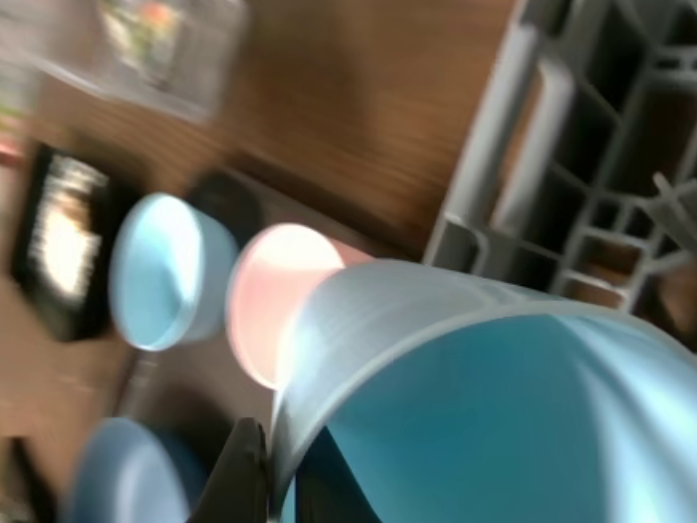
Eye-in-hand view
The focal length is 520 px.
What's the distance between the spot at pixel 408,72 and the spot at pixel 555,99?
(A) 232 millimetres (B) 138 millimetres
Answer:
(B)
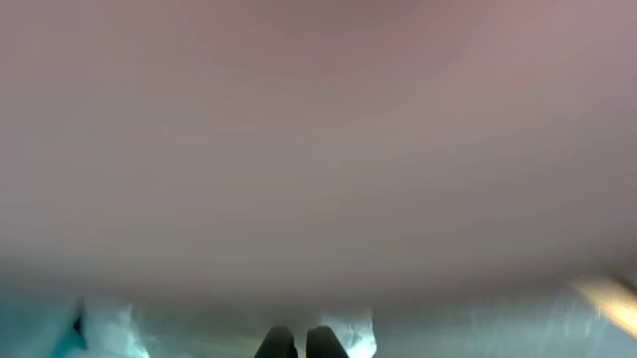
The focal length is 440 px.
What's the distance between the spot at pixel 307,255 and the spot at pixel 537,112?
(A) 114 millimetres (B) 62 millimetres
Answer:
(B)
